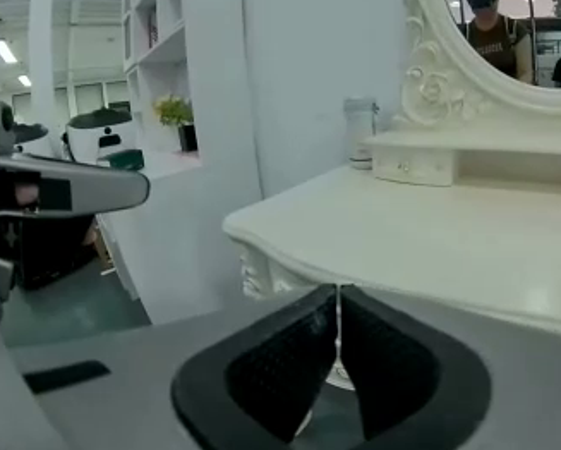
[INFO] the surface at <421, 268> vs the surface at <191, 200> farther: the surface at <191, 200>
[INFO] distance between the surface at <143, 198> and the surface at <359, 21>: 67.3 cm
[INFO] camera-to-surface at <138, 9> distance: 105.6 cm
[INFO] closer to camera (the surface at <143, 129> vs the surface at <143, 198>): the surface at <143, 198>
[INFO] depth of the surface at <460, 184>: 41.6 cm
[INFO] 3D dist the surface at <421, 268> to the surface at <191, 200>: 82.4 cm
